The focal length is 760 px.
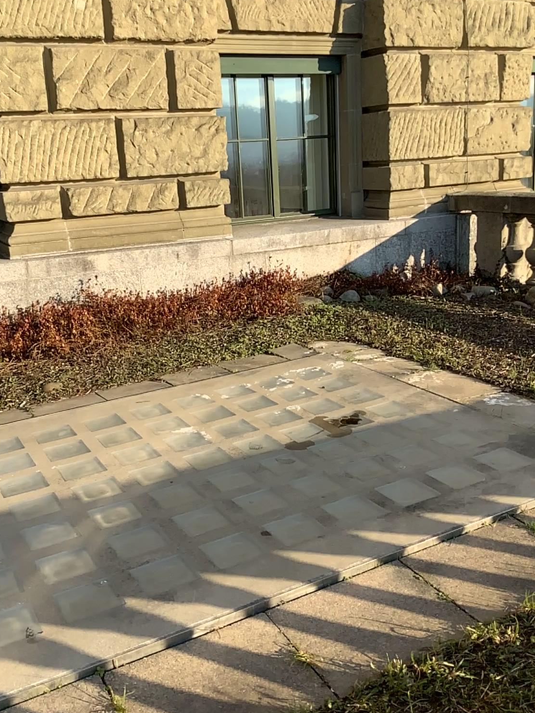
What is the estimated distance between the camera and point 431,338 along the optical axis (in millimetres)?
4803

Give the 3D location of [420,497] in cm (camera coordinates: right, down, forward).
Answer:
(56, 52, 285)

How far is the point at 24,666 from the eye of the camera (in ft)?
6.77

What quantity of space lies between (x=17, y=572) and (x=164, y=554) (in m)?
0.48

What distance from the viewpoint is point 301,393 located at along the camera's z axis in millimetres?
4005

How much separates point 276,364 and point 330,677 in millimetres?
2635

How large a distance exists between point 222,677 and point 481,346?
3078mm

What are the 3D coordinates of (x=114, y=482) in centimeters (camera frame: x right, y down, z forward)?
(-62, 51, 312)

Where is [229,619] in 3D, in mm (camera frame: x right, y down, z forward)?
(-109, 757, 2231)

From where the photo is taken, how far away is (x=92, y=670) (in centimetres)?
205

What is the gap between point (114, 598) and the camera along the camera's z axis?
2339 millimetres

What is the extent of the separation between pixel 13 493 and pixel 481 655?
1.92m

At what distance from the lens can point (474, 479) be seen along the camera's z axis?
116 inches

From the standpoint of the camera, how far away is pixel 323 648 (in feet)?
6.92

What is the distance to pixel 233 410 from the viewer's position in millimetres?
3816

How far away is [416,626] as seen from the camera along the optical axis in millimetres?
2168

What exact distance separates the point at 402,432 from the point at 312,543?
0.97 m
